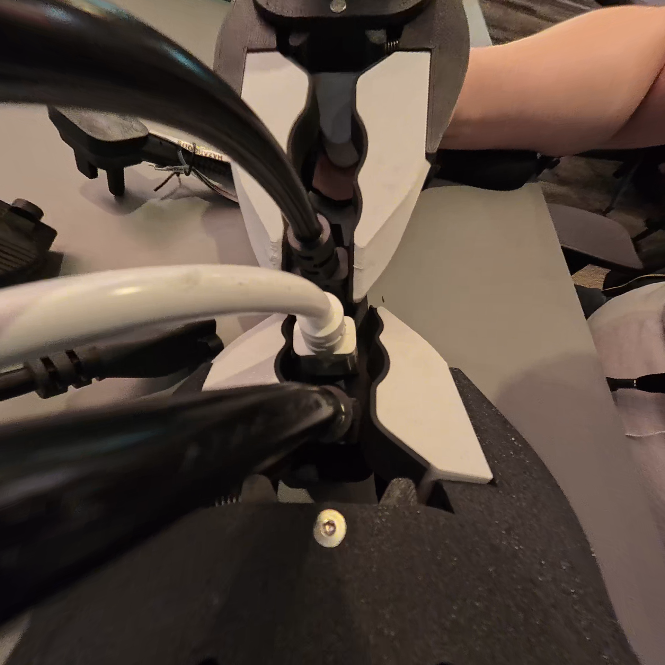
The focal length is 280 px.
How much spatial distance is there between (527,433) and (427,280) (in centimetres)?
11.4

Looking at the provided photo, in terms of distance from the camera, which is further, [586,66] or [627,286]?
[627,286]

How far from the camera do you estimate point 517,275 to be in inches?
8.56

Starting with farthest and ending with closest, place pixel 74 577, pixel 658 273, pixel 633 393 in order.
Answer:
pixel 658 273 → pixel 633 393 → pixel 74 577

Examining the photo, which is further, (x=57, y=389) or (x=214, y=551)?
(x=57, y=389)

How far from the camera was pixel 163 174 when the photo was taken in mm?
189

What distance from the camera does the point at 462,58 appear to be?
0.100 metres

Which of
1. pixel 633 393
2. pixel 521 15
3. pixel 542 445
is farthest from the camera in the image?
pixel 521 15

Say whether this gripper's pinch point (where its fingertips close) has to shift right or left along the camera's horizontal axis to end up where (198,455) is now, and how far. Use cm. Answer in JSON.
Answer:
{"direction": "left", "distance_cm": 1.9}

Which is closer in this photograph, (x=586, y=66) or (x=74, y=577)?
(x=74, y=577)

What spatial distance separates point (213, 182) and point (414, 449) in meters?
0.202

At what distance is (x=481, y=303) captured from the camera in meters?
0.200

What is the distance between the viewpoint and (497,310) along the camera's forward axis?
7.90 inches

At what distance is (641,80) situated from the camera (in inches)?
8.42

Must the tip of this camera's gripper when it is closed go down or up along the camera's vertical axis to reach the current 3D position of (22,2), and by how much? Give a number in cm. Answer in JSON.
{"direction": "up", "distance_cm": 2.0}

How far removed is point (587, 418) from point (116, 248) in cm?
31.0

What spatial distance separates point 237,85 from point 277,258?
70mm

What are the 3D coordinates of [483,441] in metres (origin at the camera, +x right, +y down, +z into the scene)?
(0.037, 0.027, 0.069)

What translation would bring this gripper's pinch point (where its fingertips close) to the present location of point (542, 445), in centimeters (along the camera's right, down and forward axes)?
(12.8, 7.6, 2.4)

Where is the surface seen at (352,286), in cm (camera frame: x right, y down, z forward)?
(0.7, -1.7, 10.5)

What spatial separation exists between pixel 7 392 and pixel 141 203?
13.1 centimetres

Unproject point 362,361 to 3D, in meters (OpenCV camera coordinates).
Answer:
(0.014, 0.013, 0.130)

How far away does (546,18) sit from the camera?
2.348 m

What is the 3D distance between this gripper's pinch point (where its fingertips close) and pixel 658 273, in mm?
624

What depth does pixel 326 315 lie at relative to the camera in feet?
0.259

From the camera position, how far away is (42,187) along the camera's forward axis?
167 millimetres
